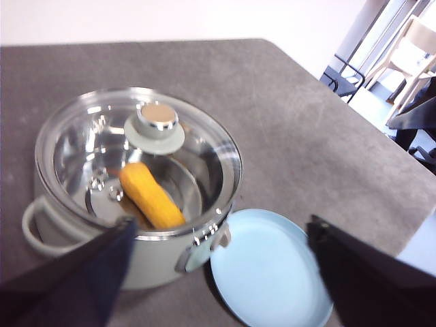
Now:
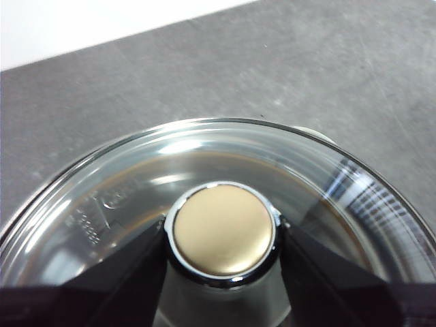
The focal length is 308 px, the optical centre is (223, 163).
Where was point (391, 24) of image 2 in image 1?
[273, 77]
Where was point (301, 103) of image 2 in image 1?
[208, 111]
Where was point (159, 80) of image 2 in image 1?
[113, 77]
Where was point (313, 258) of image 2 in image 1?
on the gripper
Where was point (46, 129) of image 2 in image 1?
[27, 93]
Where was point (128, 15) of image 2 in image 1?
[93, 28]
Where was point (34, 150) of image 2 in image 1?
[17, 105]
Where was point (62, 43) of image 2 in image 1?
[39, 37]
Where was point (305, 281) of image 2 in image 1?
on the gripper
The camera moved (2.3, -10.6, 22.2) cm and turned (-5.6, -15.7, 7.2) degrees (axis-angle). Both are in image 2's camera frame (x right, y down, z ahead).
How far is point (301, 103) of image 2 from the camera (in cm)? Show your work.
In image 1: (208, 111)
Lens distortion: small
With the camera's turn undone = (208, 111) rotated by (5.6, 15.7, -7.2) degrees = (285, 75)
Disparity in y = 75 - 103 = -28 px
Pixels from centre = 75 - 163 = -88 px
Depth = (focal length * move down - pixels from centre * move ahead) / disparity = (308 * (-10.6) - (-88) * 22.2) / (-28) = (-3264.8 - (-1953.6)) / (-28) = -1311.2 / (-28) = 46.8 cm
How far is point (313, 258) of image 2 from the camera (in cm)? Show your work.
In image 1: it moves with the camera, so can't triangulate
Estimated depth ~ 9.2 cm
